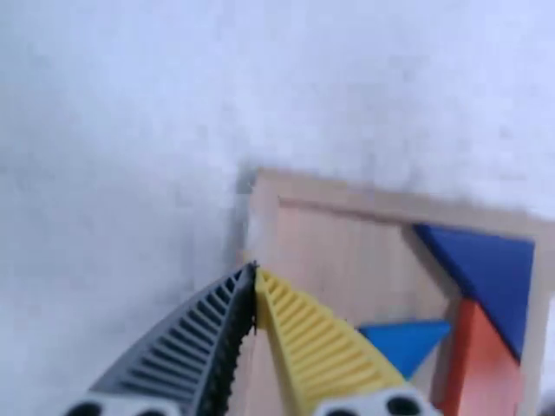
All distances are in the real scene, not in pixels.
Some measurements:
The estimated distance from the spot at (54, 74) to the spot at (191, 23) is 0.045 m.
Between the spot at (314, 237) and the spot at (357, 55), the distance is 0.063 m.
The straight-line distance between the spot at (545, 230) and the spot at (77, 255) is 0.153 m.
